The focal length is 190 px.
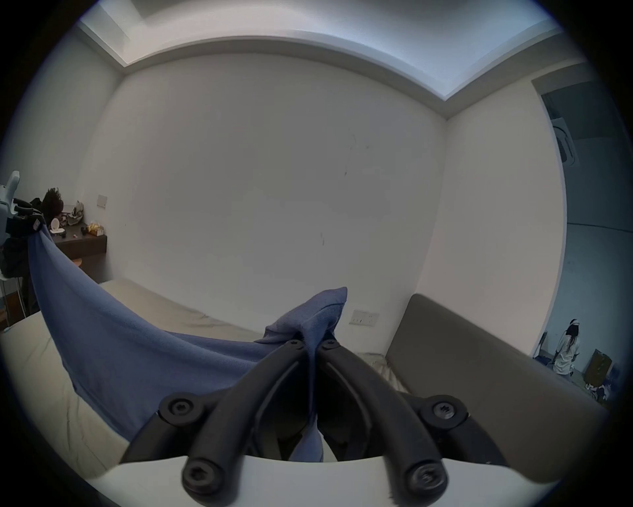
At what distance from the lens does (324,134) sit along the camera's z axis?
0.93 metres

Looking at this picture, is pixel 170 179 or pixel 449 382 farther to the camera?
pixel 170 179

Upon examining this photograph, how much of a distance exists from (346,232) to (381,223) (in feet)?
0.72

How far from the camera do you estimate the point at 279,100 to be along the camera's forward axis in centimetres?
87.0

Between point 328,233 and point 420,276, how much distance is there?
671mm

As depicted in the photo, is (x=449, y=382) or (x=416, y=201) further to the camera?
(x=416, y=201)

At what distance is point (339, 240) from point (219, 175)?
0.77 m

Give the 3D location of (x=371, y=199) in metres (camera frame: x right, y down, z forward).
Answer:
(0.310, -0.309, 1.004)

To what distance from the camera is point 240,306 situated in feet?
3.29

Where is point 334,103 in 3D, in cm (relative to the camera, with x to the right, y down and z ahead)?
(11.0, -92.6, 90.8)

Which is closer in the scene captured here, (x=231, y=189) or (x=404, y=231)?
(x=231, y=189)

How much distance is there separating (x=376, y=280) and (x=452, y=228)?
1.824 ft

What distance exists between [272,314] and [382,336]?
2.389 ft

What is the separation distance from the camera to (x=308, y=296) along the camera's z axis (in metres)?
1.03

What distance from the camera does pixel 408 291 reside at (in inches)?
43.10

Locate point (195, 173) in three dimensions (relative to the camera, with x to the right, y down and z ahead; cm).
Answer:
(-69.9, -46.7, 87.5)

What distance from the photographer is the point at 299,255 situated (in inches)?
39.45

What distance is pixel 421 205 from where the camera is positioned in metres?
1.04

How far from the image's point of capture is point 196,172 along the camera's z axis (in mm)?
874

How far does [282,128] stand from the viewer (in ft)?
2.95

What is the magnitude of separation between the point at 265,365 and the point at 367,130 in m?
1.23
